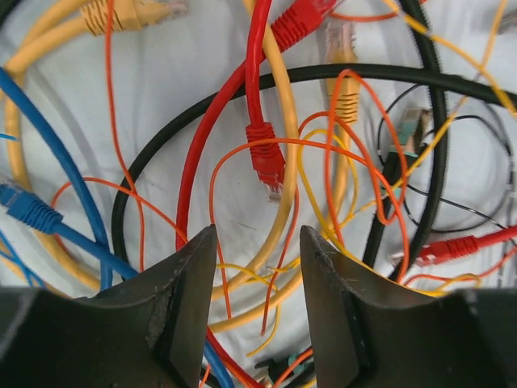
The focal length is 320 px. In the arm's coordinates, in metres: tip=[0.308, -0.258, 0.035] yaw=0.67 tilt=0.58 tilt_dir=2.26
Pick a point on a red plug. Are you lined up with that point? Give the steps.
Red plug: pixel (266, 160)
Going straight down, the gripper lands at: (258, 216)
Error right in the picture ≈ 0.005 m
Error up in the picture ≈ 0.033 m
Picture right, in the arm's axes = (cos(yaw), sin(yaw)) = (cos(0.67), sin(0.67)) = (0.784, 0.621)
Picture up, in the arm's axes = (-sin(yaw), cos(yaw)) = (-0.621, 0.784)
Move = error right × picture right + error up × picture up = 0.005 × (0.784, 0.621) + 0.033 × (-0.621, 0.784) = (-0.017, 0.029) m
New position = tip + move = (0.308, -0.258) + (-0.017, 0.029) = (0.291, -0.229) m
Length of the move = √((-0.017)² + 0.029²) = 0.034 m
Lined up (within 0.02 m)? 0.034 ≥ 0.02, so no
